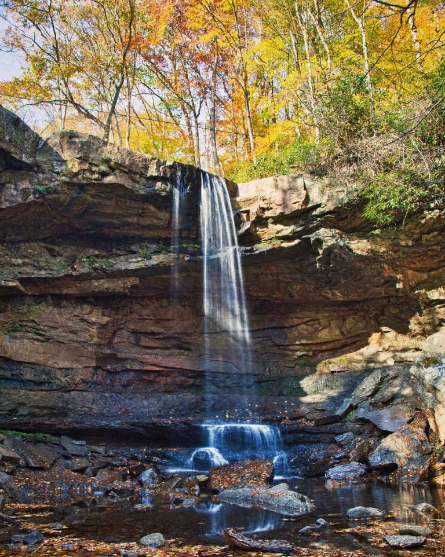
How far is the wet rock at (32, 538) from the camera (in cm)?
479.3
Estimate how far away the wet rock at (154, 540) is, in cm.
471.1
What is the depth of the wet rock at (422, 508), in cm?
580.5
